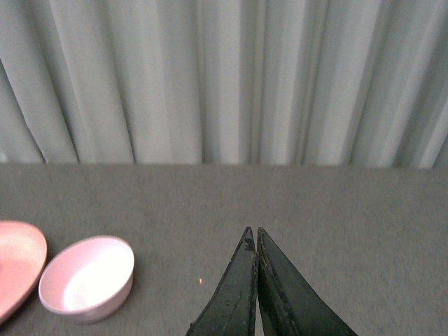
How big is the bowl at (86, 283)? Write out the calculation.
Real span ≈ 12.3 cm
Edge pixels: (69, 319), (107, 236)
Span in pixels = √((107 − 69)² + (319 − 236)²) = 91 px
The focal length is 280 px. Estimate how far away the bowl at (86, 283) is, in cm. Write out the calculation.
Depth = focal length × real span / span in pixels = 280 × 12.3 / 91 = 37.8 cm
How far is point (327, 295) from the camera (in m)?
0.39
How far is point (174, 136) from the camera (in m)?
0.67
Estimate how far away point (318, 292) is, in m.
0.40
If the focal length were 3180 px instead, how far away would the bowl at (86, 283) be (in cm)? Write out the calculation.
Depth = focal length × real span / span in pixels = 3180 × 12.3 / 91 = 429.8 cm
